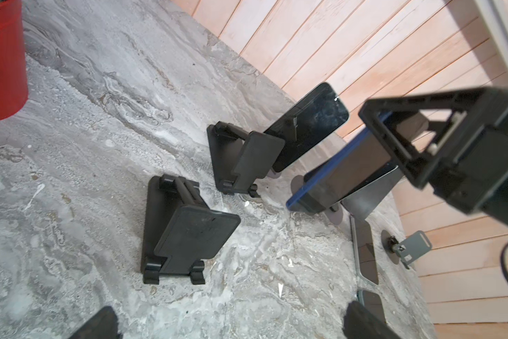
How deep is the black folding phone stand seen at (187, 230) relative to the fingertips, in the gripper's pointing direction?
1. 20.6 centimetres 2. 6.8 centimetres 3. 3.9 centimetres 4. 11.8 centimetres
4. 11.8 centimetres
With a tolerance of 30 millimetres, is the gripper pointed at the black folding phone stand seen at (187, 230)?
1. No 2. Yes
1. No
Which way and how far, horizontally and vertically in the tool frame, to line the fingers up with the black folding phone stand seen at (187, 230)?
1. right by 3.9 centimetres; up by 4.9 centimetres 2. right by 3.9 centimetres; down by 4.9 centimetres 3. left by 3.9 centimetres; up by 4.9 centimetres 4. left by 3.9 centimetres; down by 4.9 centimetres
4. left by 3.9 centimetres; down by 4.9 centimetres
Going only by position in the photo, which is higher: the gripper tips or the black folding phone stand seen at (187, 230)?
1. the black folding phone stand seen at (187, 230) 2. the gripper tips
1. the black folding phone stand seen at (187, 230)
